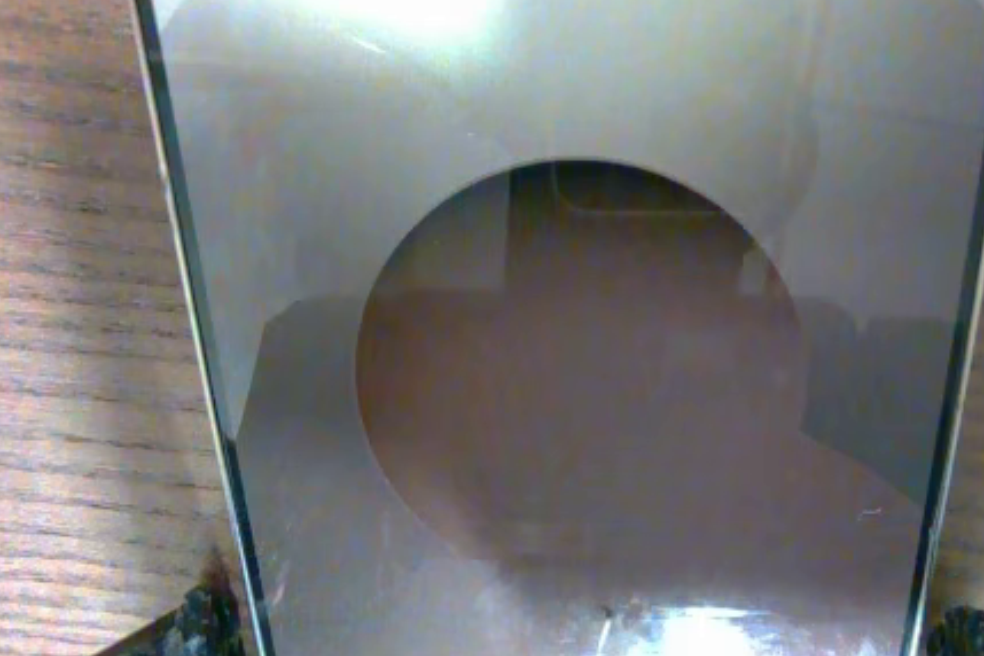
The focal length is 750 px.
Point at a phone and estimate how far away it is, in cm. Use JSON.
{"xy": [583, 202], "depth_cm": 7.7}
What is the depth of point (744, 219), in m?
0.078
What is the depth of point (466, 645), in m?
0.095
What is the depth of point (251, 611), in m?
0.094
